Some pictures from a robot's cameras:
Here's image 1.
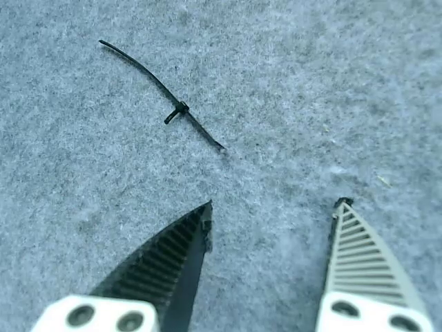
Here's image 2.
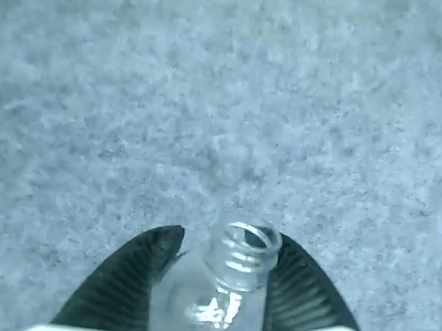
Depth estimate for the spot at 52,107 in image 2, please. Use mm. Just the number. 130
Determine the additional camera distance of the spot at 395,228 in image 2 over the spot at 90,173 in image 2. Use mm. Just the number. 26
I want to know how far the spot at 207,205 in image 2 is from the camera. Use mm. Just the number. 143
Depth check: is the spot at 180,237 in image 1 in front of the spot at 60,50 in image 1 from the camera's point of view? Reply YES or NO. YES
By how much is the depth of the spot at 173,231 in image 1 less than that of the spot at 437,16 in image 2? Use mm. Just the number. 45
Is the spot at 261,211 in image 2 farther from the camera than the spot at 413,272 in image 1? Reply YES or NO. YES
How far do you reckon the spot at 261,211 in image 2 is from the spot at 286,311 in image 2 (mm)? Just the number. 63
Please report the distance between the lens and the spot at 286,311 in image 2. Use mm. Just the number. 87
